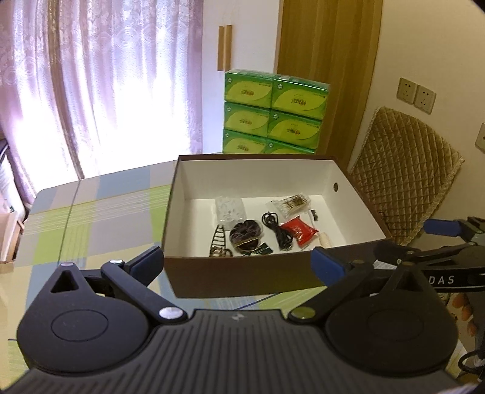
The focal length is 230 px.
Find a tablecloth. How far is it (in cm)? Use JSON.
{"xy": [91, 218], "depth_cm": 44.1}
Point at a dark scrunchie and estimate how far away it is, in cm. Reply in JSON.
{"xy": [245, 233], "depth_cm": 41.2}
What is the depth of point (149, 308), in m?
0.061
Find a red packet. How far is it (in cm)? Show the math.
Position in the image: (299, 230)
Endpoints: (290, 220), (311, 241)
Span in the image = √((311 − 290)² + (241 − 220)²) = 30 px
Actual span ≈ 6.0 cm
Depth = focal length × actual span / span in the image = 230 × 6.0 / 30 = 46.0 cm
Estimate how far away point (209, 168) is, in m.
0.466
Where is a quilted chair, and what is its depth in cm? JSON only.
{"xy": [403, 188], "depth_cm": 69.5}
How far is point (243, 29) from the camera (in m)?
0.687
